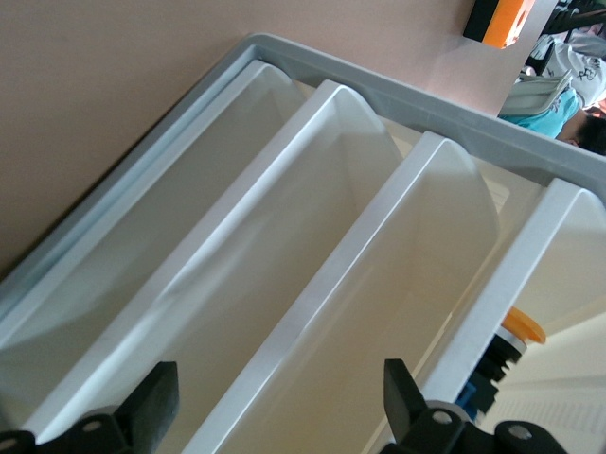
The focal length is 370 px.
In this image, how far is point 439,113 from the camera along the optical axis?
0.199m

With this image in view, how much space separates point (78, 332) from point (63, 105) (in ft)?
0.434

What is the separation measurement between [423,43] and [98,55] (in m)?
0.432

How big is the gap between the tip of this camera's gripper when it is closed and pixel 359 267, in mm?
66

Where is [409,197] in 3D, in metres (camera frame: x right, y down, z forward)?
(0.060, -0.020, 0.213)

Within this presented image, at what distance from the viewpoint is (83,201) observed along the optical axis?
220 millimetres

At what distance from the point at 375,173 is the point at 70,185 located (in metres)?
0.194

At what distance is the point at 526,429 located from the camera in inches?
3.78

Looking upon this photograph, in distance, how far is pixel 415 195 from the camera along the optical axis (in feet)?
0.734

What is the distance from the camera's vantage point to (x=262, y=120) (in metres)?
0.246

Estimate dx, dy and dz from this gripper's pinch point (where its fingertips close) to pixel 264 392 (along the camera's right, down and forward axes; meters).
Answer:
(-0.009, 0.012, 0.004)

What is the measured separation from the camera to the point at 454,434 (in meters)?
0.098

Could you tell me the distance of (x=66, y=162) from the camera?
0.683 ft

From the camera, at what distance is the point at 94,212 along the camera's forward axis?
217 mm

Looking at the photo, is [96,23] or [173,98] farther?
[173,98]

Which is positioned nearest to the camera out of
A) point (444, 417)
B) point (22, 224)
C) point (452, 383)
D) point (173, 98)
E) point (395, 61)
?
point (444, 417)

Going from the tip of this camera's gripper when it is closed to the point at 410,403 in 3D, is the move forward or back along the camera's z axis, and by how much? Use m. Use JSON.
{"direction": "back", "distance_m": 0.048}

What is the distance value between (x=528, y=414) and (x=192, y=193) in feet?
0.960

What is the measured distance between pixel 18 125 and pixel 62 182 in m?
0.040

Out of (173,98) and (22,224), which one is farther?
(173,98)

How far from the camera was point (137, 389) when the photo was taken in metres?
0.125

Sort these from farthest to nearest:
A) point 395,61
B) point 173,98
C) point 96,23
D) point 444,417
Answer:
point 395,61, point 173,98, point 96,23, point 444,417

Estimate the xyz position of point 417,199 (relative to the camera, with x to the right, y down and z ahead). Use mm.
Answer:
(71, -20, 234)

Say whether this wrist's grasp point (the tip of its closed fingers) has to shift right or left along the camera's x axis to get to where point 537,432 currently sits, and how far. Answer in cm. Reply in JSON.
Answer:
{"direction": "right", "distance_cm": 7.1}

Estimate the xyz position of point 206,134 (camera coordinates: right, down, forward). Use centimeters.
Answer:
(-6.4, -6.2, 23.5)
